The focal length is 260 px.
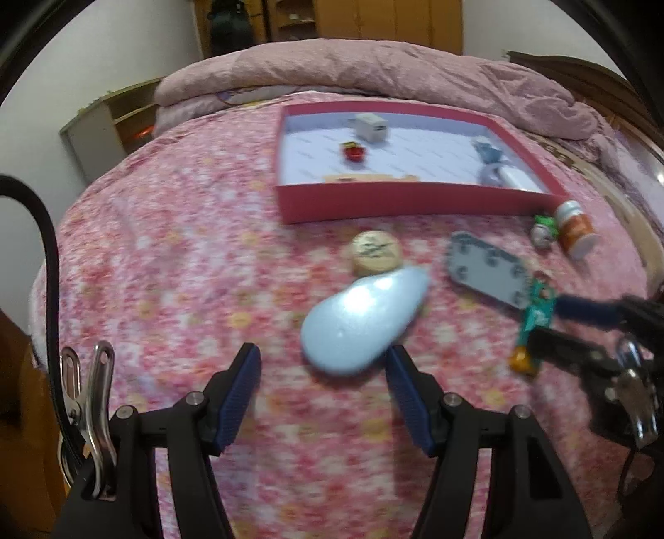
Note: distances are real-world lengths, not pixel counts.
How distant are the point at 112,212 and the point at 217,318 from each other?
0.19 metres

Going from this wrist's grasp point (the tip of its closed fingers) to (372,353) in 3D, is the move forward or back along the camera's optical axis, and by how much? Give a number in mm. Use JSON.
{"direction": "back", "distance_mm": 19}

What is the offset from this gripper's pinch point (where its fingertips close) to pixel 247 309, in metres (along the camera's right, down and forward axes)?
(-0.042, -0.020, 0.010)

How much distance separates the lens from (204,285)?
151mm

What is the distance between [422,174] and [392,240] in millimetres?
101

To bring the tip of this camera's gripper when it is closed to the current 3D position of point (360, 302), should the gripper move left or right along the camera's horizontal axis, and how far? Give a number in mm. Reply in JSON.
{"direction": "right", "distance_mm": 19}

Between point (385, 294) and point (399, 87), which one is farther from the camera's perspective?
point (399, 87)

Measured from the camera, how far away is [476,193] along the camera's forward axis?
15.2 cm

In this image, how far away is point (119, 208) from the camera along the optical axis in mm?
186

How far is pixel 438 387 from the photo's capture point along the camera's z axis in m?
0.08

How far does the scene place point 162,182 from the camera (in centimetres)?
21.4

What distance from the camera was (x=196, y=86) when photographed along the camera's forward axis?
0.53 m

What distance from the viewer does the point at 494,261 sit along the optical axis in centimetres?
14.4

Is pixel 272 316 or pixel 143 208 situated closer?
pixel 272 316

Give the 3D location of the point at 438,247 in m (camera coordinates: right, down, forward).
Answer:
(0.078, -0.024, 0.157)

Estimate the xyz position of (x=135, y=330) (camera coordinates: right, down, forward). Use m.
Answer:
(-0.111, 0.028, 0.120)

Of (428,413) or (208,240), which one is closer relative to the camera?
(428,413)

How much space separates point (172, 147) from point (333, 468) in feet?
1.47

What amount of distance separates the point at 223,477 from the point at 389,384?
0.10 metres

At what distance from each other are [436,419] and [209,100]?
86.8 cm

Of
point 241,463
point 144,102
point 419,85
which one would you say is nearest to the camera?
point 241,463

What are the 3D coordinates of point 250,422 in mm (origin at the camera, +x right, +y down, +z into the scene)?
(-35, 68, 108)

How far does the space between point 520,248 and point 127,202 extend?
1.124ft

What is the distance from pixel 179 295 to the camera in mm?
149

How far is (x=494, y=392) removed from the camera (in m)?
0.10

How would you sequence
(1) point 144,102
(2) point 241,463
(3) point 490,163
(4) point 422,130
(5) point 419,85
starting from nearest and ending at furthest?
(2) point 241,463
(3) point 490,163
(4) point 422,130
(5) point 419,85
(1) point 144,102

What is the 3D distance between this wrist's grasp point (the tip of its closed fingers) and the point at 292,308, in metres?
0.03
